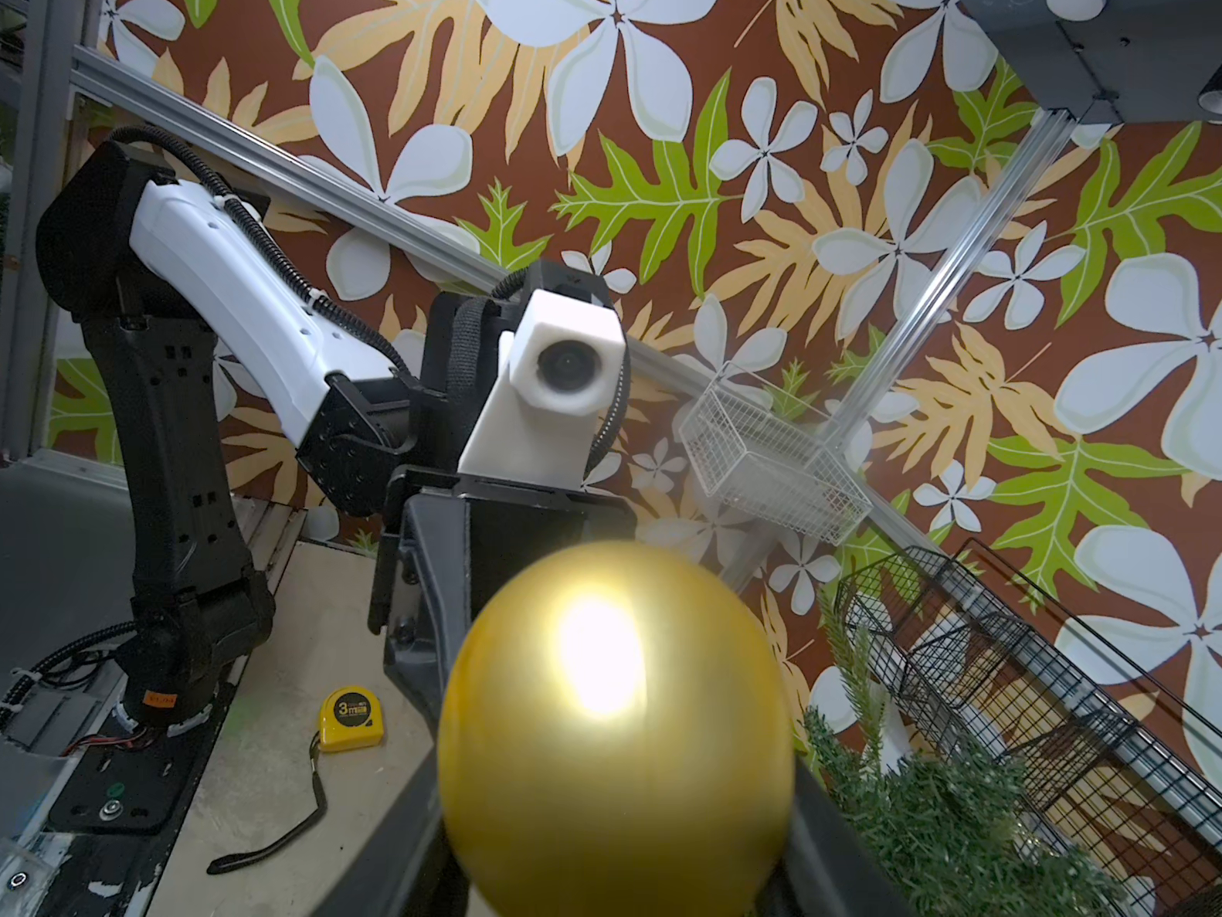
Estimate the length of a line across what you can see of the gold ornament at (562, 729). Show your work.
Real span ≈ 5.0 cm
Opposite edges: (439, 729), (790, 729)
Span in pixels = 790 − 439 = 351 px
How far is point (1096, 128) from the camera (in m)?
0.685
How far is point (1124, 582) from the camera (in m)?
0.532
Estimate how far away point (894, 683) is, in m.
0.559
